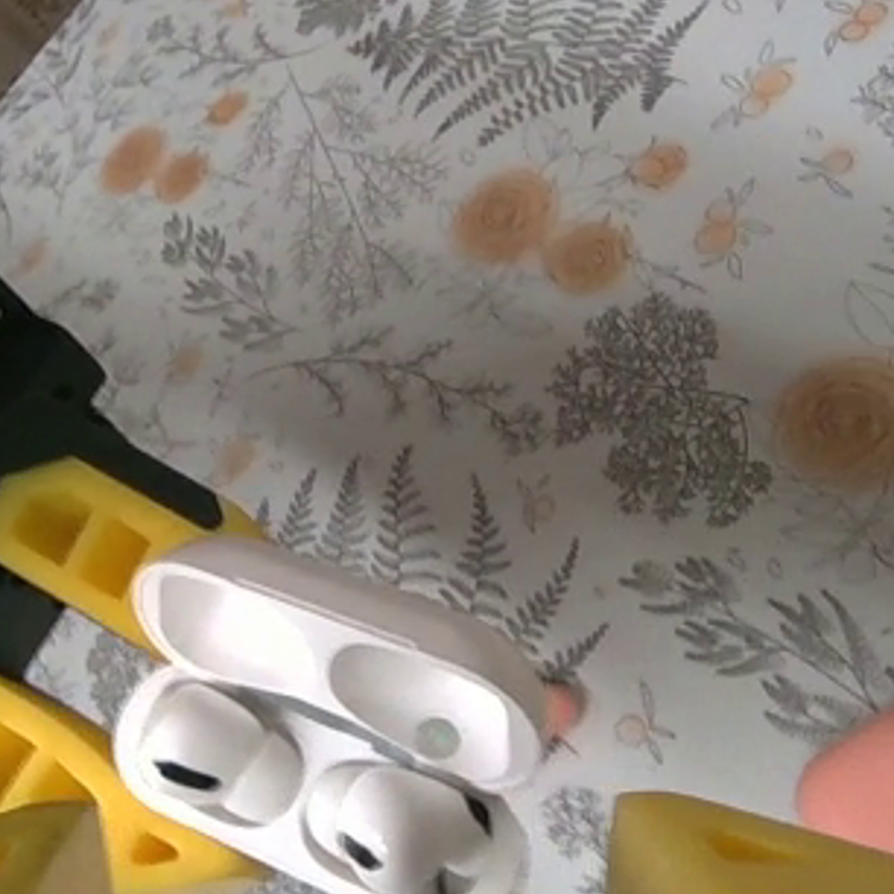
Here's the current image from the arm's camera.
If the image is covered over from the bottom upward, is the lid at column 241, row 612 hidden before the earbud at column 208, row 749? Return JSON.
Answer: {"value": "no"}
Treating the image as a 2D array with row 0 at the bottom, is the earbud at column 208, row 749 in a lower-numbered row than the lid? Return JSON.
Answer: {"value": "yes"}
